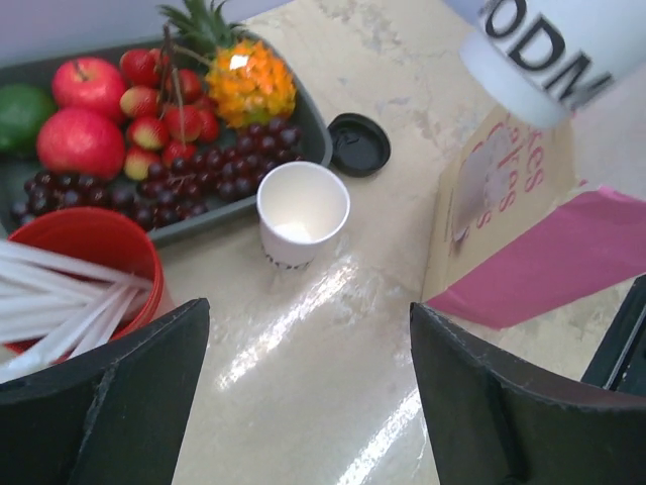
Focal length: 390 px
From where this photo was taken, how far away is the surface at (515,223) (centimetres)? about 32.4 centimetres
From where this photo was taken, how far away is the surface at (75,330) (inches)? about 9.6 inches
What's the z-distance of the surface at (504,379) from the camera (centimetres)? about 7.7 centimetres
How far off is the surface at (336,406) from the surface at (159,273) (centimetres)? about 23.5 centimetres
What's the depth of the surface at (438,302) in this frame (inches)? about 18.0 inches
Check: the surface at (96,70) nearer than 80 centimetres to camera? yes
